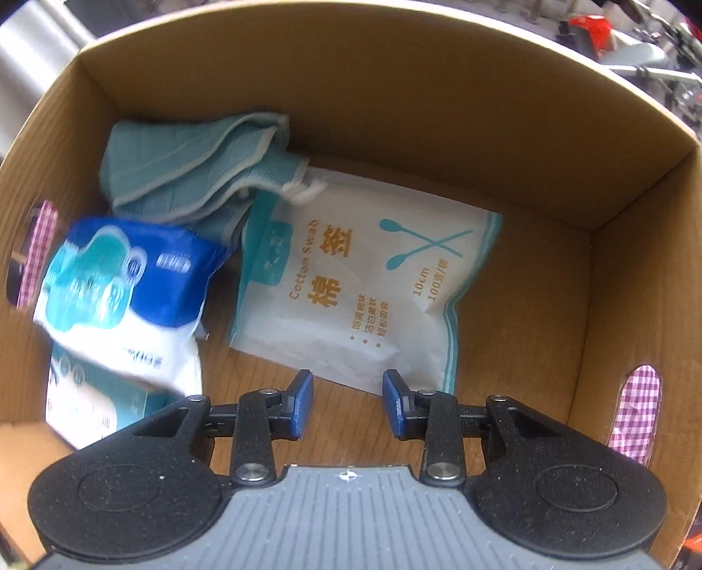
the light blue flat box at (82, 403) vs the open cardboard box at (438, 87) closest: The open cardboard box
object width the white cotton swab bag at (364, 281): 119 millimetres
the folded teal towel at (189, 175) depth from viewpoint: 173 millimetres
the blue-and-white wipes pack at (127, 281) depth from viewpoint: 150 millimetres
